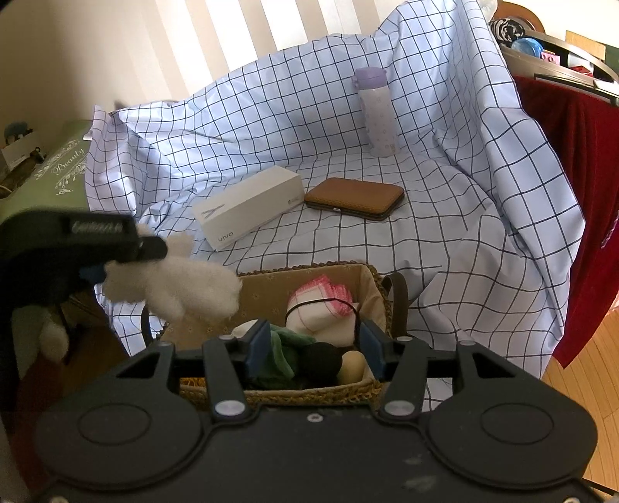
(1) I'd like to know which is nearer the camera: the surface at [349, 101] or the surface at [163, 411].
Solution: Pretty sure it's the surface at [163, 411].
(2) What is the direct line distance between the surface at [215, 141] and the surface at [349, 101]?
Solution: Just about 12.6in.
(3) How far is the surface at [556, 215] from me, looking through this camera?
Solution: 9.8in, roughly.
